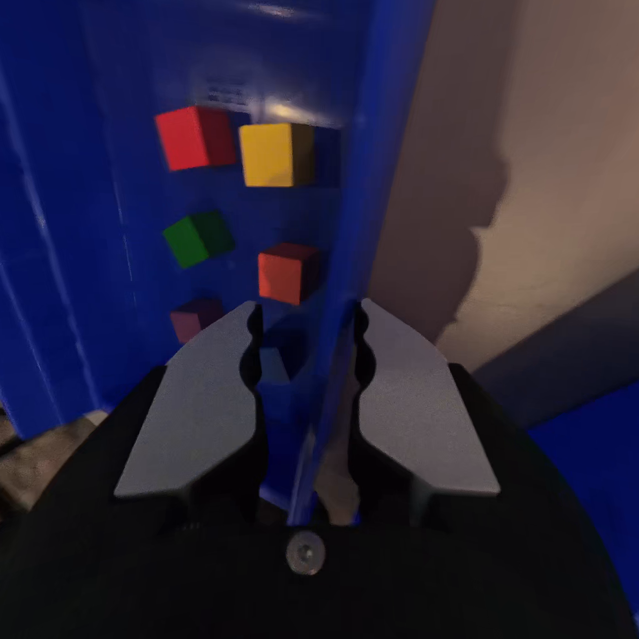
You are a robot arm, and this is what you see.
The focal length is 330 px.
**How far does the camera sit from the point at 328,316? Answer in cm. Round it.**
11 centimetres

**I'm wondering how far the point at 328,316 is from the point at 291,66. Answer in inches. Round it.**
5 inches

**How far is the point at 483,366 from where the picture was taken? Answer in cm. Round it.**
18 centimetres

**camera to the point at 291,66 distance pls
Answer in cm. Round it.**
15 centimetres

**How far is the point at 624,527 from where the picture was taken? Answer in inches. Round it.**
4 inches

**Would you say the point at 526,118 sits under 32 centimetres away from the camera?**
yes

